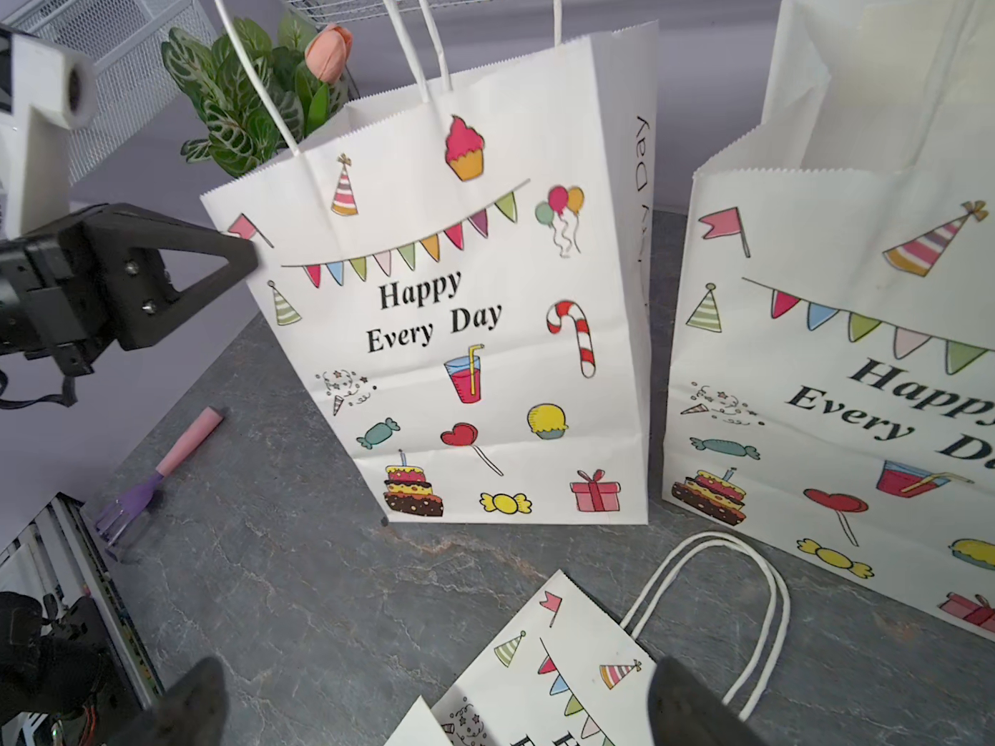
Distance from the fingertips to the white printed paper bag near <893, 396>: 23 centimeters.
